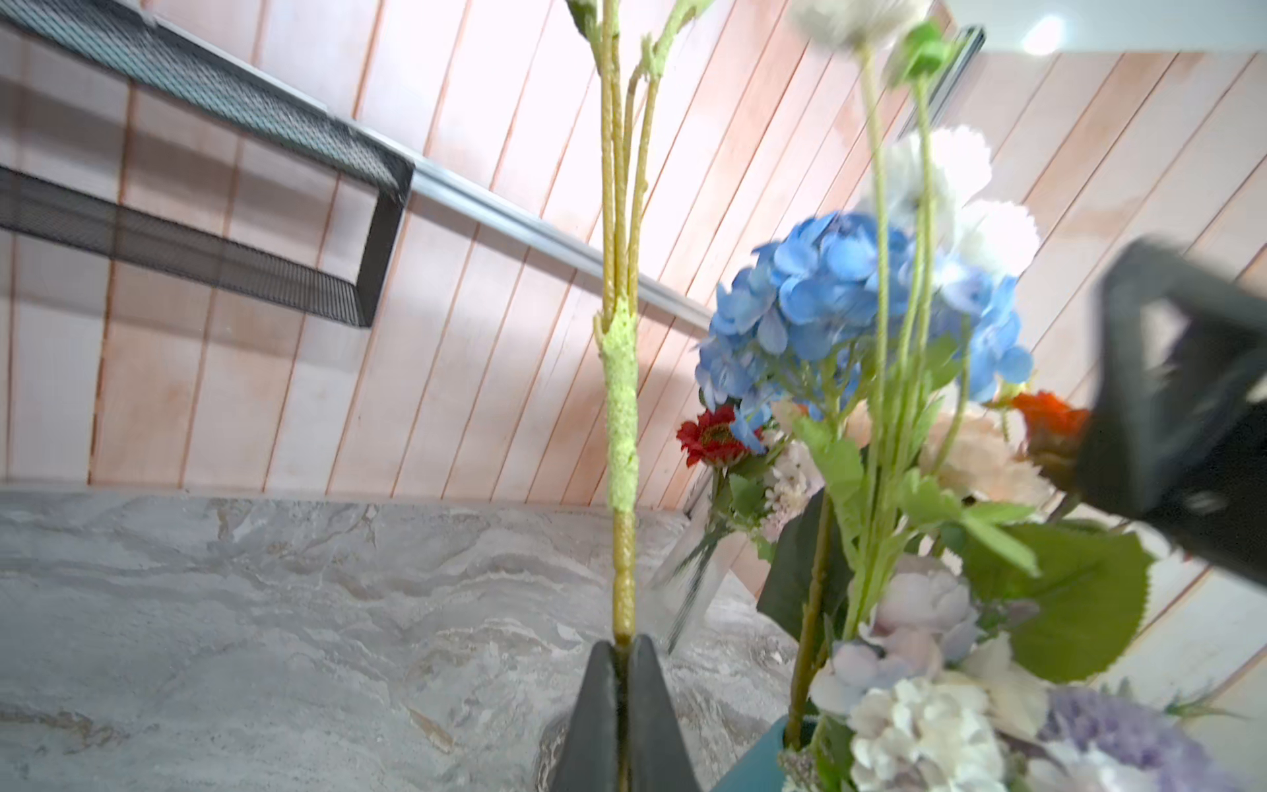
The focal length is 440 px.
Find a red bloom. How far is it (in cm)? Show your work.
Position in the image: (713, 436)
Edges: (700, 413), (722, 469)
Apparent span = sqrt((722 - 700)**2 + (469 - 413)**2) = 60 px
Actual span ~ 7.1 cm
Depth = focal length * actual span / apparent span = 440 * 7.1 / 60 = 52.1 cm
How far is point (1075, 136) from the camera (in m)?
0.640
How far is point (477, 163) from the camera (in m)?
0.496
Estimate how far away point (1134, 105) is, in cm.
60.1
